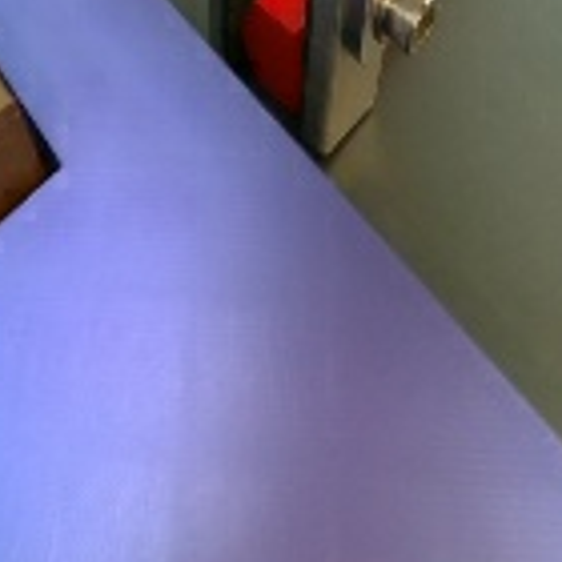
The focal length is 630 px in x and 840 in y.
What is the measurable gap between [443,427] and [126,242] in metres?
0.038

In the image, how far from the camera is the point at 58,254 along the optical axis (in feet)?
0.239

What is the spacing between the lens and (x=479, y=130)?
14.6cm

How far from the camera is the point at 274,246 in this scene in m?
0.073

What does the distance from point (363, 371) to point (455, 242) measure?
7.4cm

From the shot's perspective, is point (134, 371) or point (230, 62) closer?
point (134, 371)

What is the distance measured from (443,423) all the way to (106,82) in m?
0.053

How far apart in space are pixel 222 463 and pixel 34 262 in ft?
0.094

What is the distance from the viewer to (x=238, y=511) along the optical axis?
2.47 inches

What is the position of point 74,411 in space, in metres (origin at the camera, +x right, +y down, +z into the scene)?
(-0.022, 0.010, 0.066)

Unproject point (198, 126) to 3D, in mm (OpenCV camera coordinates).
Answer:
(-11, -15, 79)

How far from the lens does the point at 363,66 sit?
13.4 centimetres

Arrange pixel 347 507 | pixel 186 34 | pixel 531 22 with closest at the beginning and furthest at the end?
pixel 347 507 < pixel 186 34 < pixel 531 22

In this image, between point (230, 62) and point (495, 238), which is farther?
point (230, 62)

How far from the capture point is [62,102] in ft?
0.266

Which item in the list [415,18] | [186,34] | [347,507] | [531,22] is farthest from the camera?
[531,22]

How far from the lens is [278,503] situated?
2.48 inches

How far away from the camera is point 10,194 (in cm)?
7.6

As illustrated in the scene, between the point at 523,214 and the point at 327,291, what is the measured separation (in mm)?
82

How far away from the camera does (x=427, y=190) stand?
0.140 m

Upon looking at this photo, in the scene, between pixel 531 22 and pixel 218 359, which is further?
pixel 531 22

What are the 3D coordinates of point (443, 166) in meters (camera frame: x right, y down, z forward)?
(0.036, -0.019, 0.142)
